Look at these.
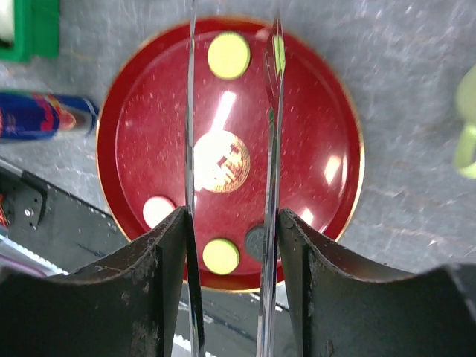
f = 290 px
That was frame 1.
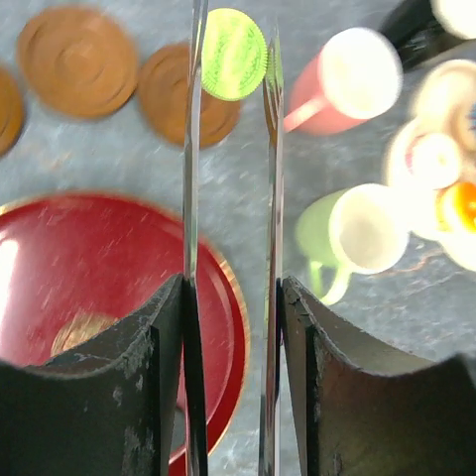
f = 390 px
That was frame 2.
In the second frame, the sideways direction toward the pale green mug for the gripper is right.
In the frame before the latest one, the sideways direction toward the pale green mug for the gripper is right.
